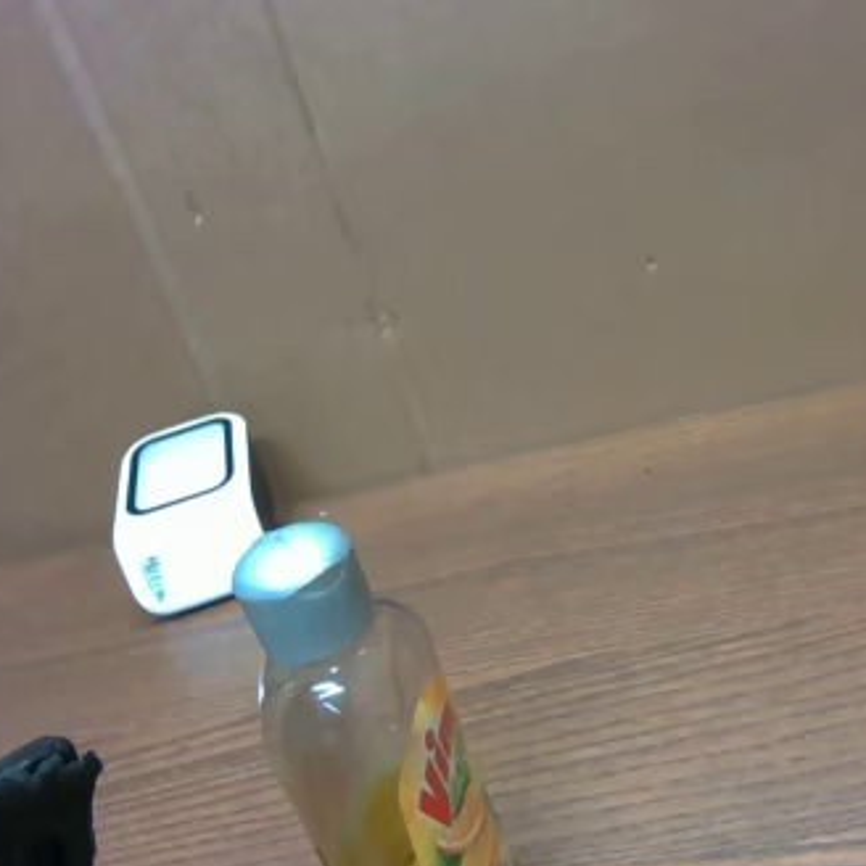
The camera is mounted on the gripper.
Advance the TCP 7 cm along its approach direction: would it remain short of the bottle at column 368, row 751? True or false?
true
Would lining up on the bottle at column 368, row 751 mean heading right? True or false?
false
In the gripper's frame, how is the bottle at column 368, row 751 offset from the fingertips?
4.6 cm to the left, then 8.5 cm down, then 9.8 cm forward
